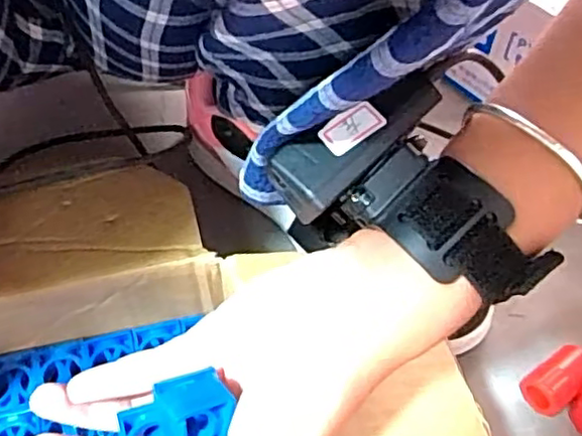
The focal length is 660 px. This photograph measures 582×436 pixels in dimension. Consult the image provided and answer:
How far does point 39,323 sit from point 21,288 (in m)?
0.025

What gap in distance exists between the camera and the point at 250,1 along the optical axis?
0.604 ft

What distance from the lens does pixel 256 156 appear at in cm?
26.3

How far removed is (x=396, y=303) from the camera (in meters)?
0.223

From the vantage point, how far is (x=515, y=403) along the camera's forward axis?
0.375 m

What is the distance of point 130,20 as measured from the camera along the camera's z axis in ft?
0.992

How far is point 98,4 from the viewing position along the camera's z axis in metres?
0.301

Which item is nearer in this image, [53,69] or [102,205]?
[102,205]

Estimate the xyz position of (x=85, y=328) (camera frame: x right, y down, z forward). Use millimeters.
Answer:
(-106, 57, 337)

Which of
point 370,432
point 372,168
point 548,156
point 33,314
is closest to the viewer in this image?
point 548,156

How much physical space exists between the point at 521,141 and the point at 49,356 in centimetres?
25.0

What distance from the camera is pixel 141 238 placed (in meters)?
0.326

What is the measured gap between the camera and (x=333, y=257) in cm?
24.8

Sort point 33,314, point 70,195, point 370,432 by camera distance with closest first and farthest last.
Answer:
point 370,432 → point 33,314 → point 70,195

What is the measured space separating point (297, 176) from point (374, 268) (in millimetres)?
46

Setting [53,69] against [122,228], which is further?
[53,69]

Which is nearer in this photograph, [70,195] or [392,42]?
[392,42]

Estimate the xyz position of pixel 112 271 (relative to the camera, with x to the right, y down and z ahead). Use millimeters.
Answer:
(-85, 26, 312)

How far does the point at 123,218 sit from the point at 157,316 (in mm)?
54

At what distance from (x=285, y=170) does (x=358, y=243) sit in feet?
0.126

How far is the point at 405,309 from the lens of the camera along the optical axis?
0.223 meters

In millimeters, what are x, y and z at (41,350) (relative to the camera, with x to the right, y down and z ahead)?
(-129, 69, 336)

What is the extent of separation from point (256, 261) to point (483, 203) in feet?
0.390
